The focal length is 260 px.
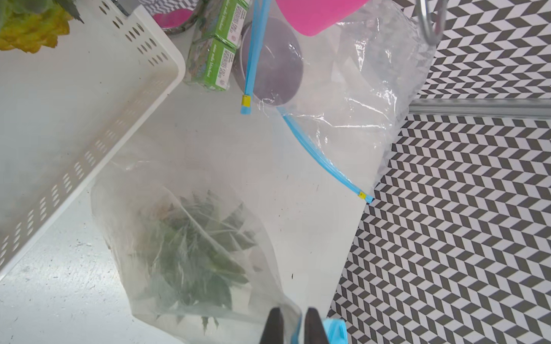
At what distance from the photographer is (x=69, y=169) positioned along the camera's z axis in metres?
0.281

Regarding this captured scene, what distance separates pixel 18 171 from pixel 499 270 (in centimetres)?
83.6

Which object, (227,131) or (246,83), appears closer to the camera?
(246,83)

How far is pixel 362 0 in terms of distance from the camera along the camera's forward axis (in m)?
0.211

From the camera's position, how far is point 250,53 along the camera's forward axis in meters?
0.344

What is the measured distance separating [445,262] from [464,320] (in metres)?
0.118

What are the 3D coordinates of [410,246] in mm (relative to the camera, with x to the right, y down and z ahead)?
(367, 190, 697)

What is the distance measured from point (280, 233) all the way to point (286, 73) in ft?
0.997

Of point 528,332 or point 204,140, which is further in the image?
point 528,332

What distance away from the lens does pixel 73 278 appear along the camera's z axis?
32.5 cm

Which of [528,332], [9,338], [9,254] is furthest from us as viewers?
[528,332]

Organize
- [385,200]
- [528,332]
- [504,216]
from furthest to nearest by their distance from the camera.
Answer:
[385,200] > [504,216] > [528,332]

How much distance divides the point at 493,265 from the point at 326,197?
1.263 feet

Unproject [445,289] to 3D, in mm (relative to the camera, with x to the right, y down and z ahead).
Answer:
(409, 265, 615)

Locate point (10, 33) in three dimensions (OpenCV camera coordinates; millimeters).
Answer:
(-183, -90, 175)

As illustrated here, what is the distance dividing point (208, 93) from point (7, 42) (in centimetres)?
21.7

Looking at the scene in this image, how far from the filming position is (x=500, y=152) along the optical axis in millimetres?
604

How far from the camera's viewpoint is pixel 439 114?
2.366 ft

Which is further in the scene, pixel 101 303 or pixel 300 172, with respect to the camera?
pixel 300 172

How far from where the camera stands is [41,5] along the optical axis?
133 mm

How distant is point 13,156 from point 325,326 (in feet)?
1.118

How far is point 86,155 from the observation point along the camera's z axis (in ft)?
0.911

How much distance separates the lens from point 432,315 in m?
0.622
